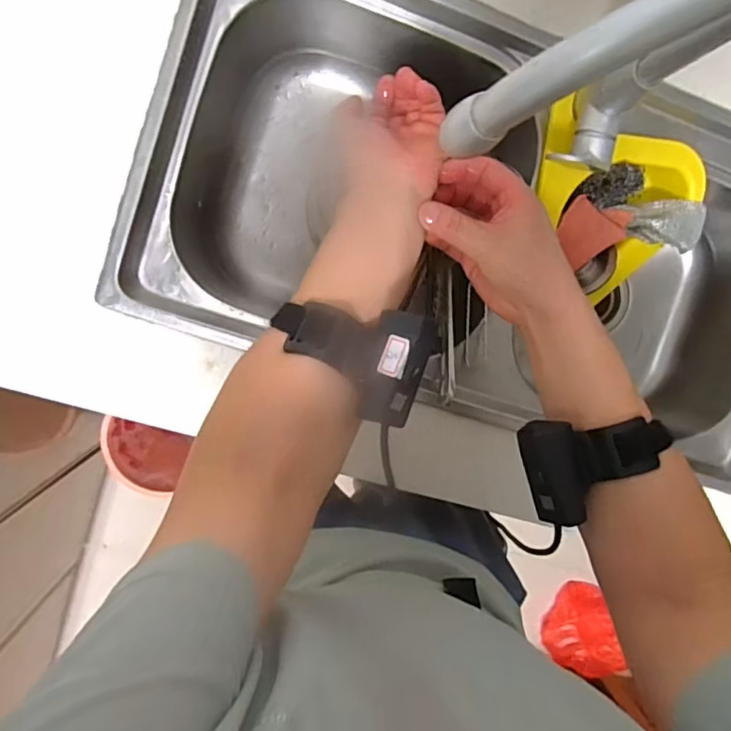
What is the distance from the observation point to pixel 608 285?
1.978 ft

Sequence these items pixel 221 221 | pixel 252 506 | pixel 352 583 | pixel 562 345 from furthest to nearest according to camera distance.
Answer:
pixel 221 221 > pixel 352 583 > pixel 562 345 > pixel 252 506

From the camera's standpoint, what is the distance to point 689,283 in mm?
727

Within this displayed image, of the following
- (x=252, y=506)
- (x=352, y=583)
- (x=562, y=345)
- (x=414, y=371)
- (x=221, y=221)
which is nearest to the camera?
(x=252, y=506)

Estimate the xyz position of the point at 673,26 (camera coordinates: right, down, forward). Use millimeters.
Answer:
(135, -148, 223)

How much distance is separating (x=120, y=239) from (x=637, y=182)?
0.532 metres

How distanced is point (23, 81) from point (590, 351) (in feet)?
1.907

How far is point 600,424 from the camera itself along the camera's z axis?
0.366 meters

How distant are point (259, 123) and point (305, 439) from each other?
0.509m

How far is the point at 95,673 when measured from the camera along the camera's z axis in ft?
0.697

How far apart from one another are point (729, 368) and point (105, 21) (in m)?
0.792

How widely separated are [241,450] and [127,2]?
493mm

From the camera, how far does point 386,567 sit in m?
0.479

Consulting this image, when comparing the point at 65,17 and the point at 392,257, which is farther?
the point at 65,17

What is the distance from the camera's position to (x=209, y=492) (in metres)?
0.301

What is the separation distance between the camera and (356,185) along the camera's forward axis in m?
0.380

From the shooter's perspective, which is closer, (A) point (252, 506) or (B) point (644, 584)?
(A) point (252, 506)

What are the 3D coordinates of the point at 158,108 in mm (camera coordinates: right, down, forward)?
(-192, -243, 525)

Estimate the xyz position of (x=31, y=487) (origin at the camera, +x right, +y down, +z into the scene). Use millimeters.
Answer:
(-554, 201, 989)

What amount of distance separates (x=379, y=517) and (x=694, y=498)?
1.125ft

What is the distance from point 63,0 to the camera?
53.9cm

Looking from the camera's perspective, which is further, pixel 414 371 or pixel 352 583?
pixel 352 583

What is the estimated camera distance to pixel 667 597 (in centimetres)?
34.4
